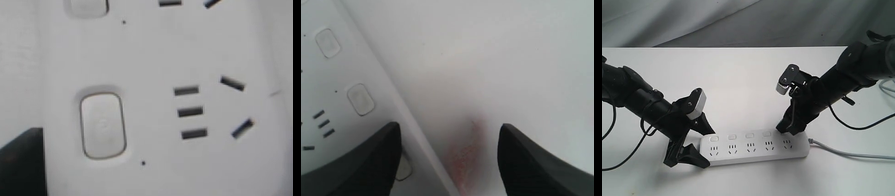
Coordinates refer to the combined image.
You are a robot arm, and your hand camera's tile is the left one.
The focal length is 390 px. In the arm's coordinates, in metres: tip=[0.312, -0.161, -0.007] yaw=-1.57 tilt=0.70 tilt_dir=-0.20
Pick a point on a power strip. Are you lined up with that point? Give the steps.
Power strip: at (164, 54)
Spot straight below the gripper: (175, 173)
Error right in the image ≈ -0.006 m
Error up in the image ≈ 0.032 m
Image right, in the arm's axes = (cos(yaw), sin(yaw)) = (cos(-1.57), sin(-1.57)) = (0.001, -1.000)
Image up, in the arm's axes = (-sin(yaw), cos(yaw)) = (1.000, 0.001)
Move = error right × image right + error up × image up = -0.006 × (0.001, -1.000) + 0.032 × (1.000, 0.001) = (0.032, 0.006) m
New position = tip + move = (0.312, -0.161) + (0.032, 0.006) = (0.344, -0.155) m
Distance to move = √(0.032² + 0.006²) = 0.033 m
Lined up (within 0.02 m)? 0.033 ≥ 0.02, so no
